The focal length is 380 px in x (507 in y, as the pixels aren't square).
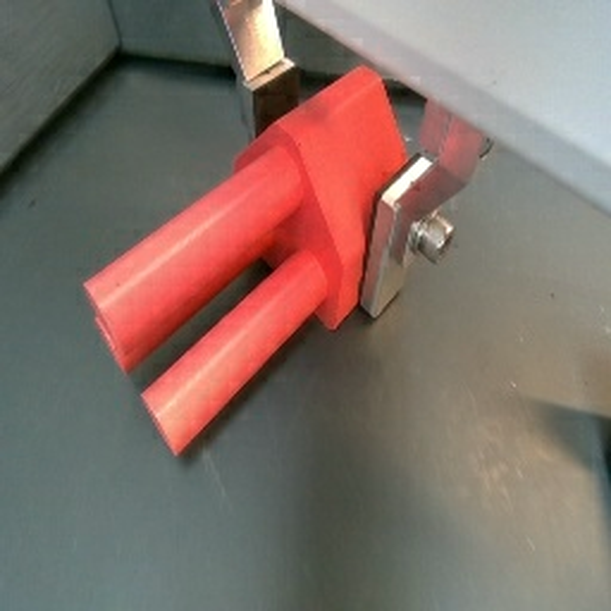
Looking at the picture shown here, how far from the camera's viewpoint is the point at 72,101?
21.3cm

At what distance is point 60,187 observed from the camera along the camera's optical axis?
0.178 metres

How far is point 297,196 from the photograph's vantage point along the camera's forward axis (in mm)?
121

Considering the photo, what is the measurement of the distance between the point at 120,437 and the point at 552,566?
0.124 m

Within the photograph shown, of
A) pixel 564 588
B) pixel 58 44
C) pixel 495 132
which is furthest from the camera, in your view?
pixel 58 44

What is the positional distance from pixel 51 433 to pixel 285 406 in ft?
0.240

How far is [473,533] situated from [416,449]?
2.2 centimetres

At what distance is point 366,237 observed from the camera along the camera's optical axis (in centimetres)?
12.8

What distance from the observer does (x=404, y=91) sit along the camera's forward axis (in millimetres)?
211

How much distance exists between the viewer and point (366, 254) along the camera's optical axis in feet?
0.425

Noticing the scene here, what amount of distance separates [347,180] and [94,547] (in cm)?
11.0

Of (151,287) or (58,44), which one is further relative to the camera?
(58,44)

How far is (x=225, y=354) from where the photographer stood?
11.3 centimetres

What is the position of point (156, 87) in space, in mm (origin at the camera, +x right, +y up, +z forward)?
(-87, 101, 227)

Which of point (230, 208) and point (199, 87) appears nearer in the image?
point (230, 208)

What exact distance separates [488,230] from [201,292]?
0.406 feet

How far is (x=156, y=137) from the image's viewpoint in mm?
199

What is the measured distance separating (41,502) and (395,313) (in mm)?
120

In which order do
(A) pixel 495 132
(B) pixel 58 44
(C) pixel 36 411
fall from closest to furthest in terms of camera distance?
1. (A) pixel 495 132
2. (C) pixel 36 411
3. (B) pixel 58 44

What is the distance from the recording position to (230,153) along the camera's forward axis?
7.52 inches

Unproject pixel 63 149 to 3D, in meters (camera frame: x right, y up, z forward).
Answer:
(-0.124, 0.063, 0.195)

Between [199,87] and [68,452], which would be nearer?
[68,452]

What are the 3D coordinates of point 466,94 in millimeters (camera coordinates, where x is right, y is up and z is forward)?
(29, 27, 63)
